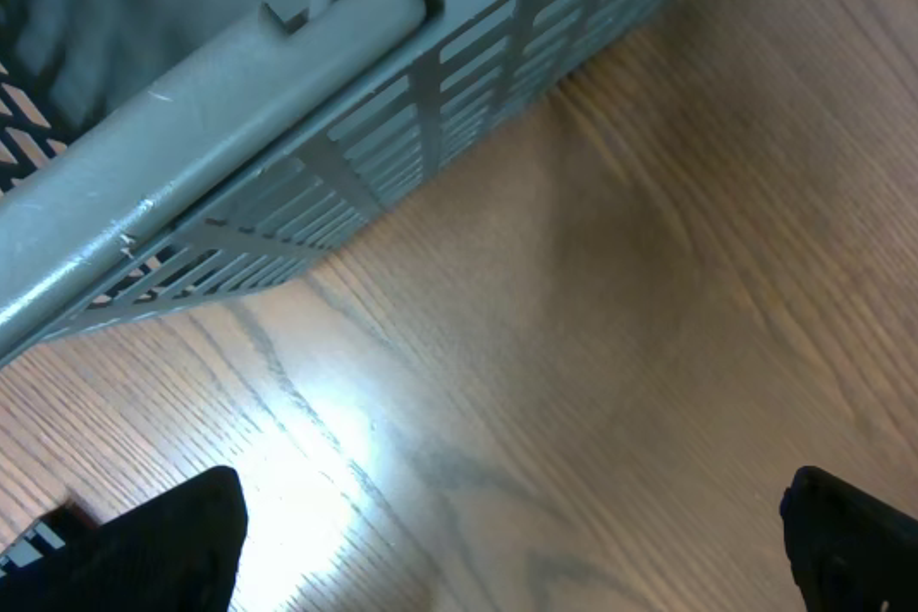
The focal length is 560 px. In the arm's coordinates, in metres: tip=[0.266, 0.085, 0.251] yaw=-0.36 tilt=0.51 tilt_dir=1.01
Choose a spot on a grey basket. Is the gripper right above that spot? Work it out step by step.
Grey basket: pixel (148, 219)
Going straight down, the gripper lands at: (460, 372)
Error right in the image ≈ -0.052 m
Error up in the image ≈ 0.045 m
Image right, in the arm's axes = (cos(yaw), sin(yaw)) = (cos(-0.36), sin(-0.36)) = (0.936, -0.352)
Image up, in the arm's axes = (-sin(yaw), cos(yaw)) = (0.352, 0.936)
Move = error right × image right + error up × image up = -0.052 × (0.936, -0.352) + 0.045 × (0.352, 0.936) = (-0.033, 0.060) m
New position = tip + move = (0.266, 0.085) + (-0.033, 0.060) = (0.233, 0.145) m
Distance to move = √((-0.033)² + 0.060²) = 0.068 m
Lined up (within 0.02 m)? 0.068 ≥ 0.02, so no
